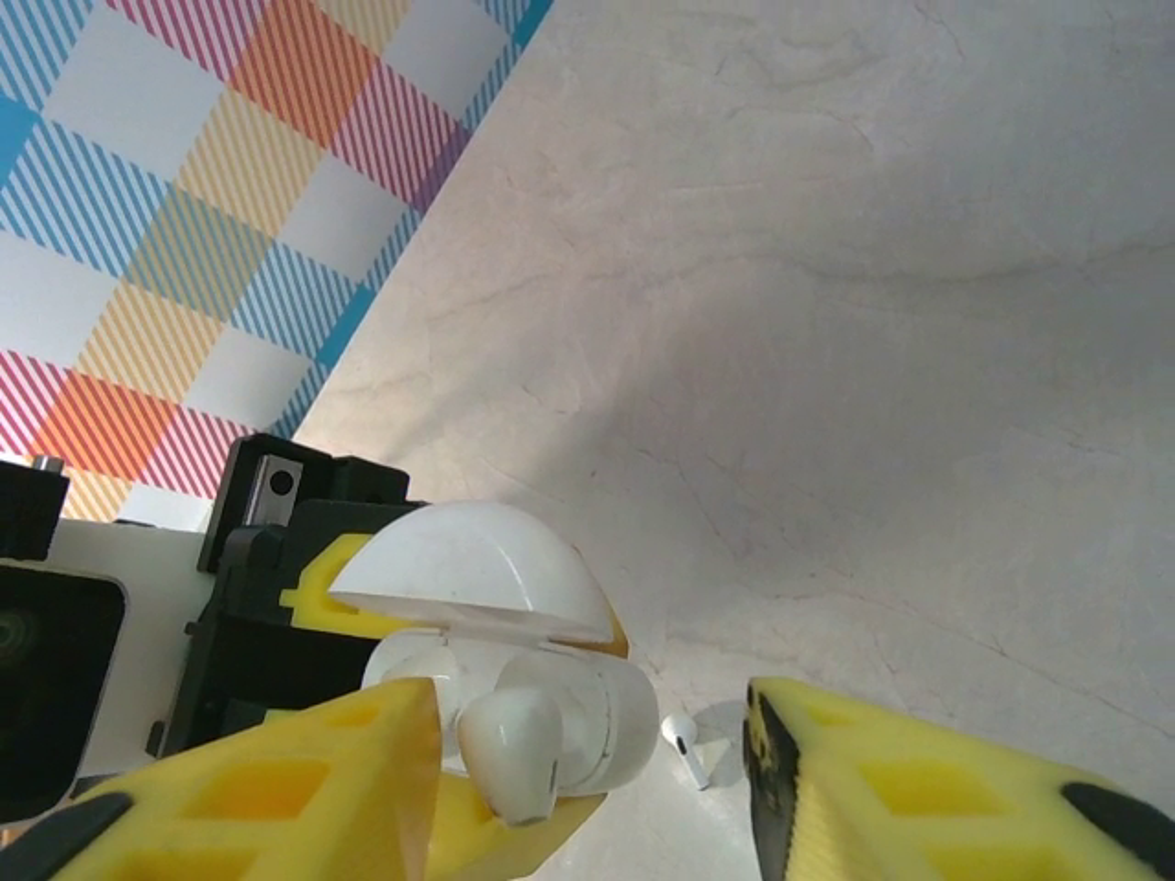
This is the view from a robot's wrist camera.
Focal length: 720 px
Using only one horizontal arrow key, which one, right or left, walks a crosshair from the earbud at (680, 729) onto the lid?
Left.
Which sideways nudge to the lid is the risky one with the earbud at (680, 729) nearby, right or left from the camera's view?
Right.
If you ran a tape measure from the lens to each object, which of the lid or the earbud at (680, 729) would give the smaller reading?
The lid.
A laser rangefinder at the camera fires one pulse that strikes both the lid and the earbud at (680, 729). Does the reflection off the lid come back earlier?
Yes.
